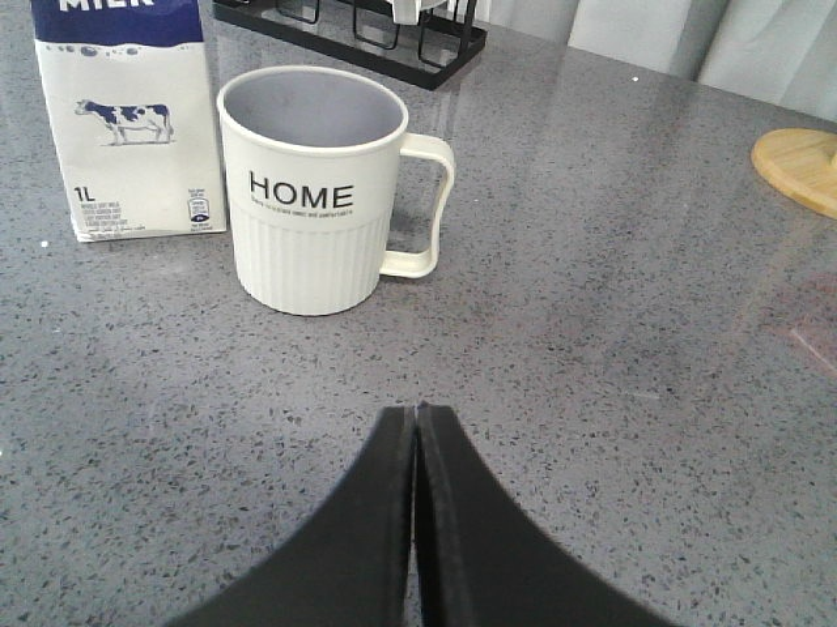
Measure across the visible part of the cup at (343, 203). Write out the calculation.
Real size ≈ 11.6 cm
Edge pixels: (328, 69), (355, 305)
Apparent size = √((355 - 328)² + (305 - 69)²) = 238 px
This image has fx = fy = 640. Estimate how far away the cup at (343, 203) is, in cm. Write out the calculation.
Distance from the camera = focal length × real size / apparent size = 640 × 11.6 / 238 = 31.2 cm
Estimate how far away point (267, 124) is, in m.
0.316
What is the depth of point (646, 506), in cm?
26.7
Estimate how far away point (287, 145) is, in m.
0.255
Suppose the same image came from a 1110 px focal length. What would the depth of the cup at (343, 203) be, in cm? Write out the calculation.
Distance from the camera = focal length × real size / apparent size = 1110 × 11.6 / 238 = 54.1 cm
